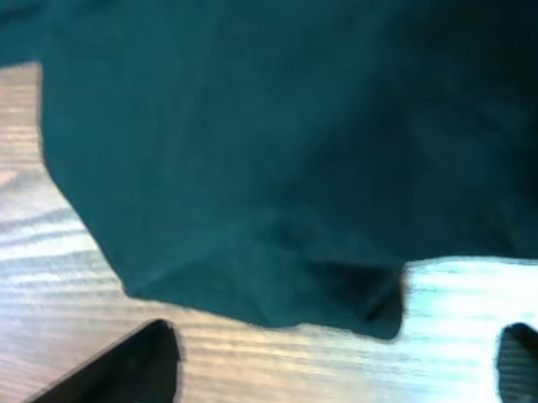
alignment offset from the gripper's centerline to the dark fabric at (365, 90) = right 0.7cm; up 4.0cm
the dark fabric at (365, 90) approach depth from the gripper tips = 4.6cm
